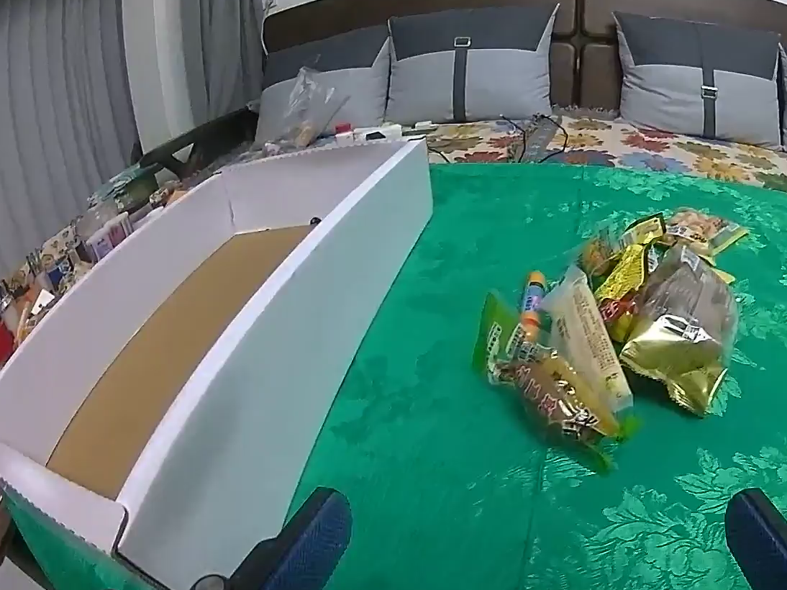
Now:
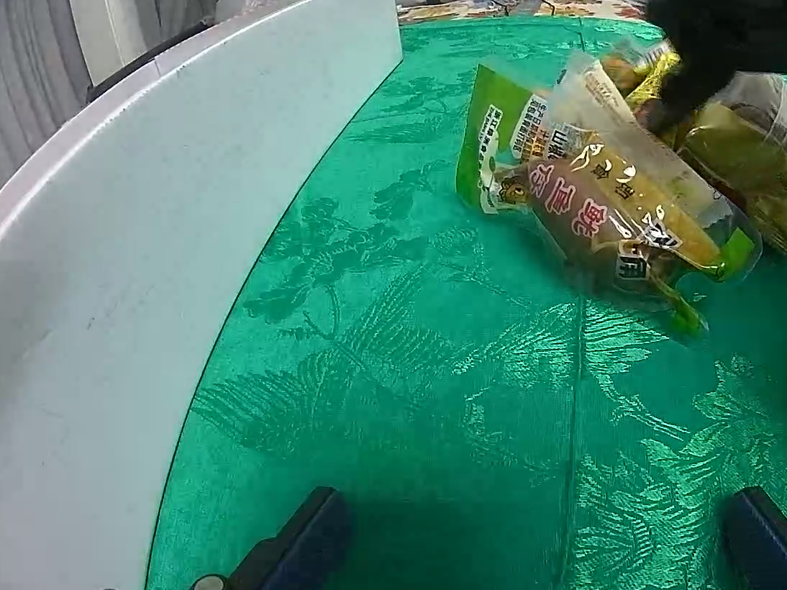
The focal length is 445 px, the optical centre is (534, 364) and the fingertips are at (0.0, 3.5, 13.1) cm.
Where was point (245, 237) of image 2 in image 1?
[330, 383]
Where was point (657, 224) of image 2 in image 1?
[585, 410]
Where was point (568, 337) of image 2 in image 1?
[534, 471]
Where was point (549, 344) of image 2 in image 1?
[522, 475]
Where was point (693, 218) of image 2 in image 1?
[609, 406]
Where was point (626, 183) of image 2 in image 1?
[571, 384]
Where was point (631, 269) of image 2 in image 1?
[570, 435]
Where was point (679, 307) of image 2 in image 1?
[599, 457]
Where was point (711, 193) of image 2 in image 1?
[626, 389]
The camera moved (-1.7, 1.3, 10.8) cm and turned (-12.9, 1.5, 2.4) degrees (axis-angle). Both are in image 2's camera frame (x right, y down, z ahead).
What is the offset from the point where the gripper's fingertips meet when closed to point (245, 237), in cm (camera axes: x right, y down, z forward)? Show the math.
In image 1: (330, 383)
Lens distortion: too large to triangulate
Depth ~ 16.1 cm
Right of the camera ~ -12.8 cm
Down from the camera ~ -5.6 cm
From the fingertips = (right, down, depth) - fingertips = (-12.8, -5.6, 16.1) - (0.0, 3.5, 13.1) = (-12.8, -9.1, 3.0) cm
Between the fingers? no
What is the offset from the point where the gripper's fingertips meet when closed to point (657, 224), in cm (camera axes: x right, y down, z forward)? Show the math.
In image 1: (585, 410)
Lens distortion: too large to triangulate
Depth ~ 13.1 cm
Right of the camera ~ 3.8 cm
Down from the camera ~ -4.4 cm
From the fingertips = (right, down, depth) - fingertips = (3.8, -4.4, 13.1) - (0.0, 3.5, 13.1) = (3.8, -7.9, 0.0) cm
Between the fingers? no
